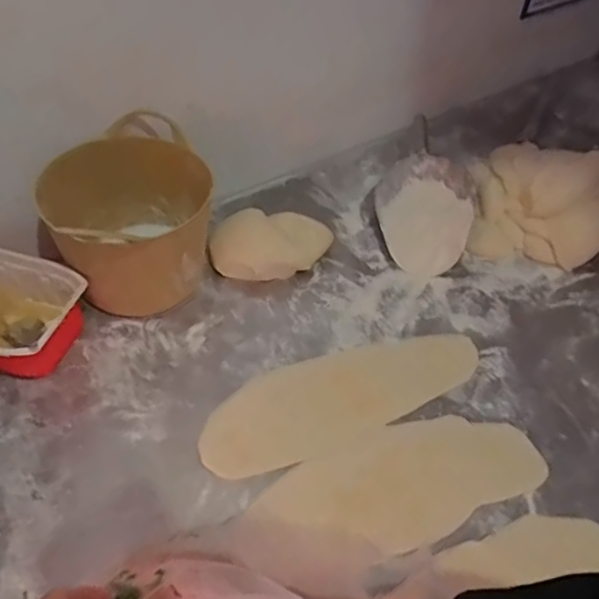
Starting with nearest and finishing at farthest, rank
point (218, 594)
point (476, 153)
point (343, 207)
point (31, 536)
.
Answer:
point (218, 594), point (31, 536), point (343, 207), point (476, 153)

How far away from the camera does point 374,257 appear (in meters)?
0.826

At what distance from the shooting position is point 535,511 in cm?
59.3

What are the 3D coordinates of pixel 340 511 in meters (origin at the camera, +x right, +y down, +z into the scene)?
(0.043, 0.224, 0.579)

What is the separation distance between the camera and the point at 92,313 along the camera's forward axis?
715 millimetres

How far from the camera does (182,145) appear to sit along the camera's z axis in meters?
0.713

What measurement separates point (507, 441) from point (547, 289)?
0.272 m

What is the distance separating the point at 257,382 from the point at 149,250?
0.197m

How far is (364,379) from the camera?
2.217 ft

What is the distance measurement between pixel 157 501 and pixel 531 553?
378 millimetres

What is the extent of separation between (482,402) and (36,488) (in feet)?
1.688

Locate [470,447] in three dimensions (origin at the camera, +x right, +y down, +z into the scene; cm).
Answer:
(19.6, 17.0, 62.9)

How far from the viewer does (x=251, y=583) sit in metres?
0.360

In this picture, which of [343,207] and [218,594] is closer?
[218,594]

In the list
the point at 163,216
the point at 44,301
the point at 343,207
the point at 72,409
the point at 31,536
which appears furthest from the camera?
the point at 343,207

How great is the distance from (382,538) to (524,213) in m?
0.535

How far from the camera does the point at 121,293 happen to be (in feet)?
2.167

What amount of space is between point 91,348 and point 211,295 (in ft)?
0.557

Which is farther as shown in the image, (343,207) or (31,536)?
(343,207)

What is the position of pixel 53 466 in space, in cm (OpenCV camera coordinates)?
(-26.4, 17.9, 59.1)

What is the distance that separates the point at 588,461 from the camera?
625 millimetres

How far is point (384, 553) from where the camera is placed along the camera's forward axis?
554mm

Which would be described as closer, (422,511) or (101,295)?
(422,511)
